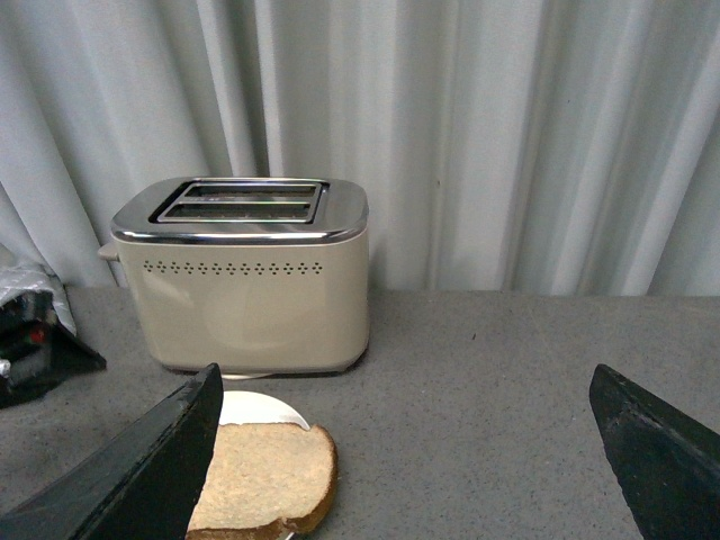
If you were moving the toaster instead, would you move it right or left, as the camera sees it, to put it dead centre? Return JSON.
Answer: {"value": "right"}
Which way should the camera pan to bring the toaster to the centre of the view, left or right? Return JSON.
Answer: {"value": "left"}
